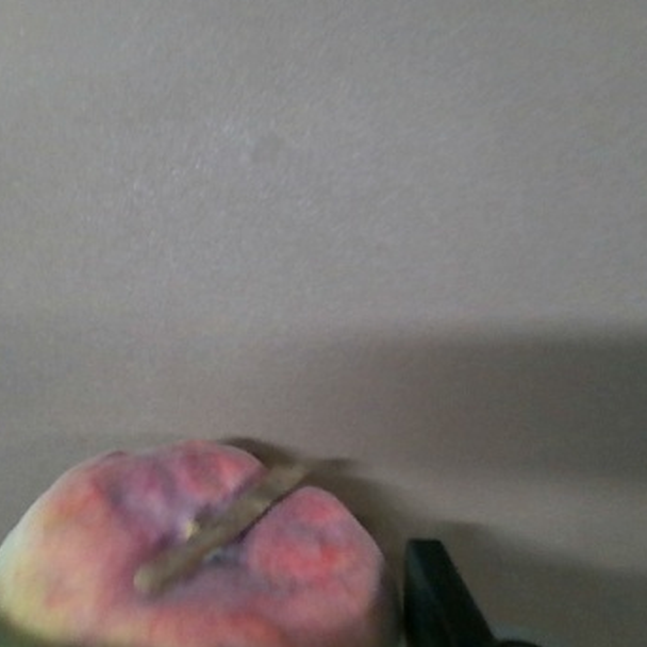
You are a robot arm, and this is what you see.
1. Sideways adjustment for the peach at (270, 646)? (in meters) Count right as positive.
+0.013
